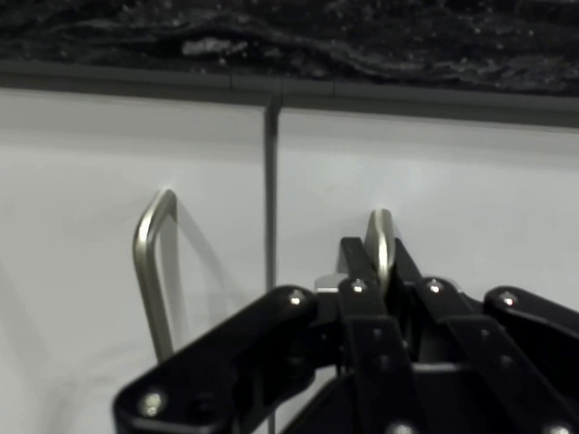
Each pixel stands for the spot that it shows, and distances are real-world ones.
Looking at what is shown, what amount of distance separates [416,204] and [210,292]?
3.58 inches

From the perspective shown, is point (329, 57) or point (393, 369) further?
point (329, 57)

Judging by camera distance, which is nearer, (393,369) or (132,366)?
(393,369)

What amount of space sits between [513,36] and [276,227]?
0.100 m

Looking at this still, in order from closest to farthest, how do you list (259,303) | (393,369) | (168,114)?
(393,369) < (259,303) < (168,114)

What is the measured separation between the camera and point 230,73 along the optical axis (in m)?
0.148

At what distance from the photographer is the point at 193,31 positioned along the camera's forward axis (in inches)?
5.58

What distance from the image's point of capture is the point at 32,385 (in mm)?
206

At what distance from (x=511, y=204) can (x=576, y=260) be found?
35 millimetres

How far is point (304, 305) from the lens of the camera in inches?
4.60

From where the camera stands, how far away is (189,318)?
0.191 meters

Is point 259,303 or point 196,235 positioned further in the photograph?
point 196,235

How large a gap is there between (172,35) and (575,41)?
121 millimetres

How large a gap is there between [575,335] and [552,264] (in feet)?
0.238

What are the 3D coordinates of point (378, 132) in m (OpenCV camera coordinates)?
(0.031, -0.030, 0.154)

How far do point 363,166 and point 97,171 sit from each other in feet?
0.334

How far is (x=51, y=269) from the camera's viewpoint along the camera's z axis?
18.7 centimetres

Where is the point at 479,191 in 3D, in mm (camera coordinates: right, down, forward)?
(68, -9, 159)

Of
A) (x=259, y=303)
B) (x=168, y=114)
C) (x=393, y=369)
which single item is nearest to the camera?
(x=393, y=369)

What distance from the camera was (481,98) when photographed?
0.458 feet

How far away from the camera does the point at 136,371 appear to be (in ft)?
0.658

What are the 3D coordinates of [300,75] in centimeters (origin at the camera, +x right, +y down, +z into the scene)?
(0.3, -4.5, 14.2)

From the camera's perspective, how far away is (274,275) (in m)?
0.186
